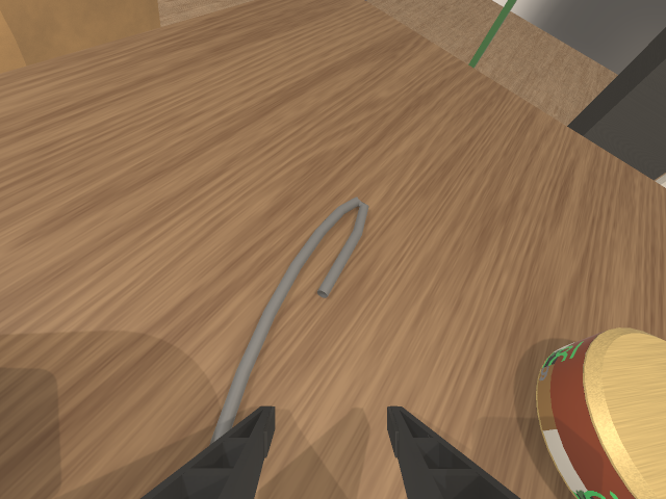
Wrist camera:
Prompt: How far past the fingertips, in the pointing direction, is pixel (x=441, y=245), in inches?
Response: Roughly 3.2 in.

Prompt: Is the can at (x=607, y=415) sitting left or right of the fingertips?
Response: Right, as far as I can tell.

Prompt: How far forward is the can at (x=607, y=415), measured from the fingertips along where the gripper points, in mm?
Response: Roughly 6 mm.

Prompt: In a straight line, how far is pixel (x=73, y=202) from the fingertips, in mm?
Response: Approximately 144 mm.

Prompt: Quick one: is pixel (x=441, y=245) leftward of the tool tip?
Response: Nope.

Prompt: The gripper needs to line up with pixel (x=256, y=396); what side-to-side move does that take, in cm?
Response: Estimate: 2.9 cm left.

